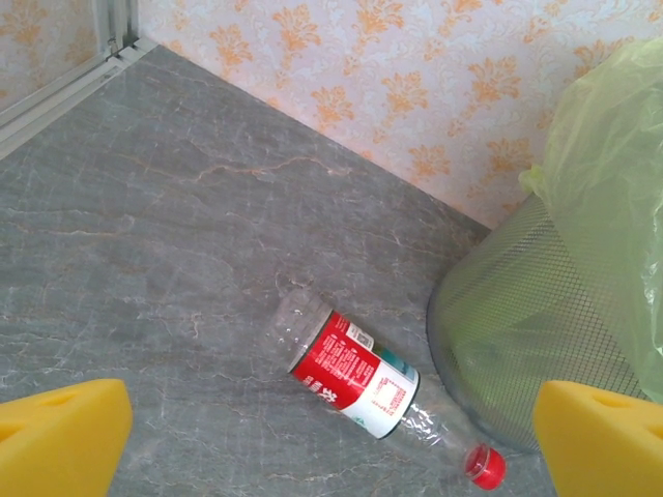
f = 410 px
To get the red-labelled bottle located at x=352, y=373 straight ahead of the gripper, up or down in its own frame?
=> down
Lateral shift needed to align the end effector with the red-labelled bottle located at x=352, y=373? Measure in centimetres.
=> 1.6 cm to the right
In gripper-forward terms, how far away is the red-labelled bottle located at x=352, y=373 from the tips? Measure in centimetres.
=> ~17.1 cm
